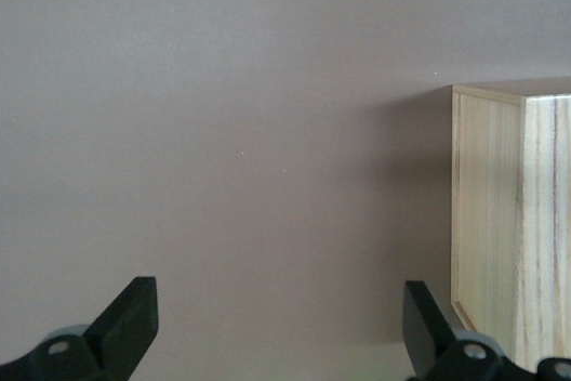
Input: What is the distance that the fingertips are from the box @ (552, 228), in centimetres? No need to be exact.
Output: Around 36 centimetres to the box @ (552, 228).
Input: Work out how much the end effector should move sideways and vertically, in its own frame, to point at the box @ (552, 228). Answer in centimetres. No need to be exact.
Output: The gripper should go 25 centimetres right and 4 centimetres down.
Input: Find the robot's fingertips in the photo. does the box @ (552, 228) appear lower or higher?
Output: In the photo, the box @ (552, 228) appears higher than the robot's fingertips.
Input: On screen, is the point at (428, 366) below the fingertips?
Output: Yes.
